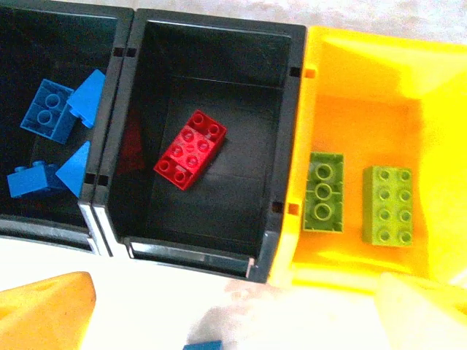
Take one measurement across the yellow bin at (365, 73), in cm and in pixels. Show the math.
Physical size ≈ 17.7 cm
Opposite edges: (366, 293), (397, 38)
Apparent size = sqrt((397 - 366)^2 + (293 - 38)^2) = 257 px
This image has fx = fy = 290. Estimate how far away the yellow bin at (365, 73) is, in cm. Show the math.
Distance from the camera = focal length * physical size / apparent size = 290 * 17.7 / 257 = 20.0 cm
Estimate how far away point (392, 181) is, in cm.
22.9
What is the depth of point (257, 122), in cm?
26.3
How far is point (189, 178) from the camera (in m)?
0.242
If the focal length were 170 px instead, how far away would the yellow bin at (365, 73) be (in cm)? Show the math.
Distance from the camera = focal length * physical size / apparent size = 170 * 17.7 / 257 = 11.7 cm
